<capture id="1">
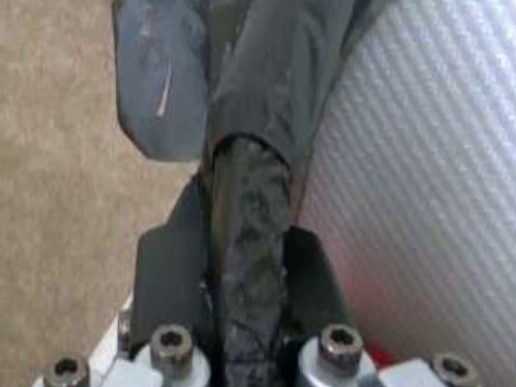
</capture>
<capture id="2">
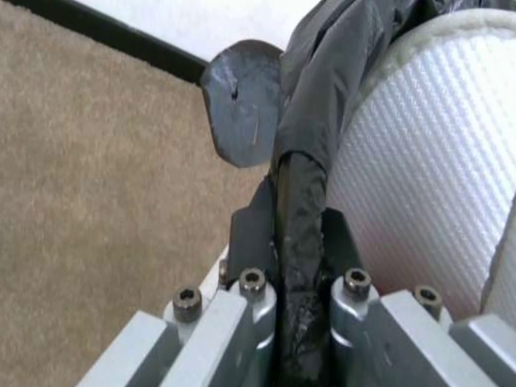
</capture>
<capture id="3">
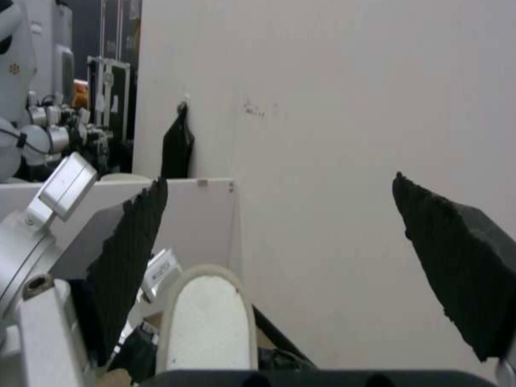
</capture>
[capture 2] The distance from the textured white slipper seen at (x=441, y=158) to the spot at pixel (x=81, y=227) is fifty-one centimetres.
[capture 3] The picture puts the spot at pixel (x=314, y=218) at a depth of ninety-five centimetres.
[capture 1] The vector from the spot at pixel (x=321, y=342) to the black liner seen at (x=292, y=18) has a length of five centimetres.
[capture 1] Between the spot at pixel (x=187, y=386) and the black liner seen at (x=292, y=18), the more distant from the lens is the black liner seen at (x=292, y=18).
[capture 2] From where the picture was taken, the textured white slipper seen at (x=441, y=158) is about fourteen centimetres away.
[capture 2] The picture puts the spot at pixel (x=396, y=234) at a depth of sixteen centimetres.
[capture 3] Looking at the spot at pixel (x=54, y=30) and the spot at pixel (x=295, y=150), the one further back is the spot at pixel (x=54, y=30).
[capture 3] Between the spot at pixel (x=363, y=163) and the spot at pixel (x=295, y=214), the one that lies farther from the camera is the spot at pixel (x=295, y=214).
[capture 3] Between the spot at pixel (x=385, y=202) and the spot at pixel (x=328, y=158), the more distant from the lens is the spot at pixel (x=328, y=158).
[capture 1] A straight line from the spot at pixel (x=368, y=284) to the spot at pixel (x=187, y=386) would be ten centimetres long.
